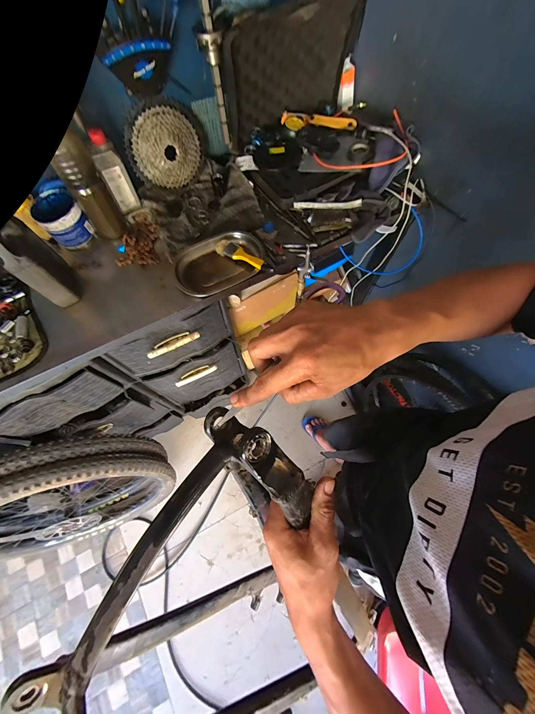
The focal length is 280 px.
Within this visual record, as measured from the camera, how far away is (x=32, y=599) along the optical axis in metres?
1.132

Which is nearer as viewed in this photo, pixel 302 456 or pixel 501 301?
pixel 501 301

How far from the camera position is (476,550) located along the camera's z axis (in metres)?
0.214

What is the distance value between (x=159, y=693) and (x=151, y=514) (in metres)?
0.598

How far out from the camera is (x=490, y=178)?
0.618 metres

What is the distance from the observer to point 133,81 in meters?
0.569

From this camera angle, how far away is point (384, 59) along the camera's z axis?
724 millimetres

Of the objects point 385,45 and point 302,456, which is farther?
point 302,456

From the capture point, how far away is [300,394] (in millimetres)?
274

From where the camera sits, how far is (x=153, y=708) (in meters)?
1.016

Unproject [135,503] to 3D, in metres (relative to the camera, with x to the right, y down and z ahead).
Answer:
(-0.540, 0.601, 1.141)

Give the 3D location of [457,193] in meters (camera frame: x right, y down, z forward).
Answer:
(0.466, -0.403, 0.686)

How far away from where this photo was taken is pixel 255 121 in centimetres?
75.0

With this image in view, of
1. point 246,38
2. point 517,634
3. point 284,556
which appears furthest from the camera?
point 246,38

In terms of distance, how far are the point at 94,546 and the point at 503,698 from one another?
4.922ft

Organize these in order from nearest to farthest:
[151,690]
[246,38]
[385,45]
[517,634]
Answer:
1. [517,634]
2. [246,38]
3. [385,45]
4. [151,690]

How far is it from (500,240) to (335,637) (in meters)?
0.881

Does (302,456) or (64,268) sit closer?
(64,268)

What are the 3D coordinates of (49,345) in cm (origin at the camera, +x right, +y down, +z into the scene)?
(-48.4, -2.7, 62.1)

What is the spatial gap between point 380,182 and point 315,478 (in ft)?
3.723

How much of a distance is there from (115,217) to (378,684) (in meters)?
0.908

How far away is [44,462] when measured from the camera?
28.77 inches

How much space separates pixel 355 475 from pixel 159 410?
893 millimetres
